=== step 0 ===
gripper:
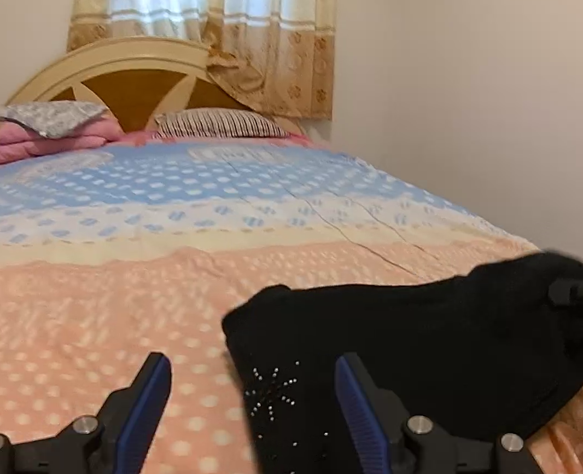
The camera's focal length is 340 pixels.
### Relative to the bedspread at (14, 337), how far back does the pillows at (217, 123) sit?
Something like 1.27m.

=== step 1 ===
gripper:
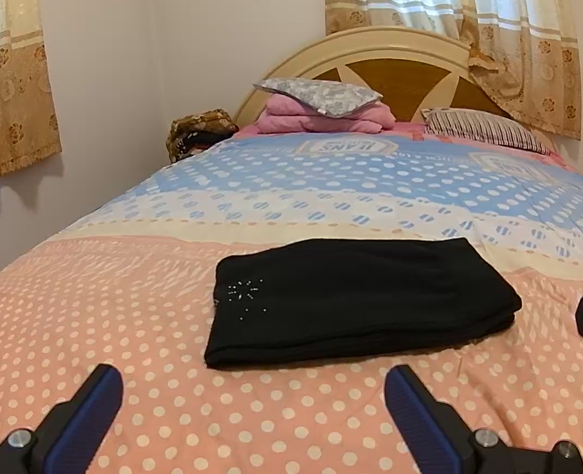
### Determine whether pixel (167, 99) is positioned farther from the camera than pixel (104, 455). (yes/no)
yes

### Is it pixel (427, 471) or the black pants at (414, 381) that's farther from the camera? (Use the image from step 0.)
That's the black pants at (414, 381).

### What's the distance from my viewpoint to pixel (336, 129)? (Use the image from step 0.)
About 2.03m from the camera.

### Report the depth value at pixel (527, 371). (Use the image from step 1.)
Looks like 0.23m.

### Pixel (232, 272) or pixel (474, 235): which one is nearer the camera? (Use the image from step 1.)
Pixel (232, 272) is nearer.

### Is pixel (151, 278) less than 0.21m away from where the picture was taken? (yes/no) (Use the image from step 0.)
no

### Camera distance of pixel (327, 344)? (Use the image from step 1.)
0.26m from the camera.

